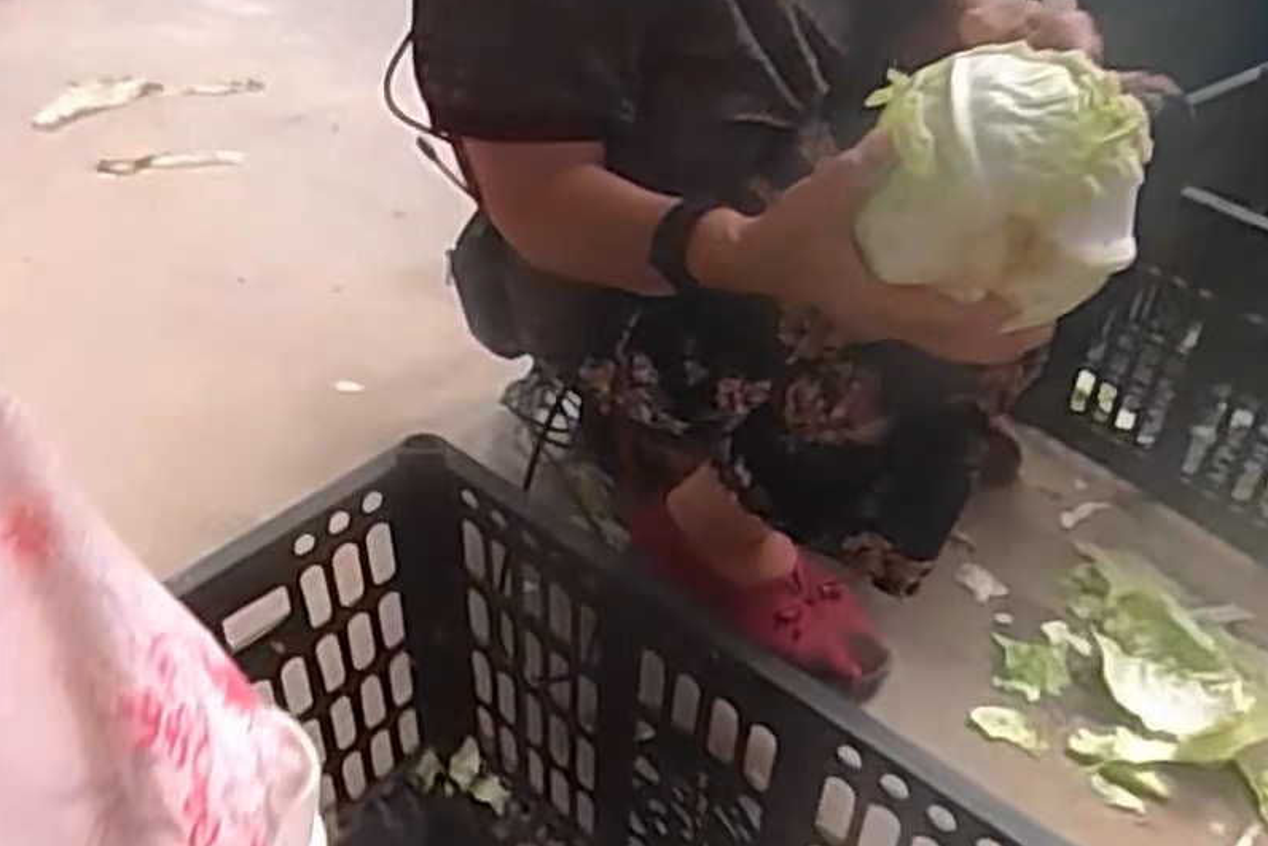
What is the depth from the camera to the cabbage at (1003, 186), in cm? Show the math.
Edges: (860, 212), (1136, 212)
Actual size across the line of sight ≈ 13.4 cm
Apparent size = 1136 − 860 = 276 px
Focal length ≈ 1180 px
Distance = focal length × actual size / apparent size = 1180 × 13.4 / 276 = 57.3 cm
